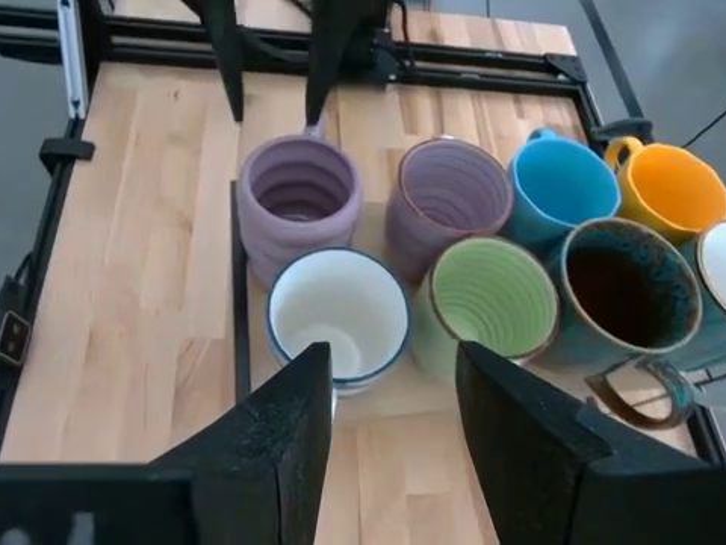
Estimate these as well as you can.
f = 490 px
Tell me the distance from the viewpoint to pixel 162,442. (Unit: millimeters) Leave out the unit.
466
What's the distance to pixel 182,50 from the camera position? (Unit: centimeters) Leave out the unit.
69.8
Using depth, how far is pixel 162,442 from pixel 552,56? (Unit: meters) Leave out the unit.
0.811
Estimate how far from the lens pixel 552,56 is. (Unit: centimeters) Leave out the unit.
82.1
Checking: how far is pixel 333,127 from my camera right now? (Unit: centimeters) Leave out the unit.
68.9
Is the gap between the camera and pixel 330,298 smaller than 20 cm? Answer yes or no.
No.
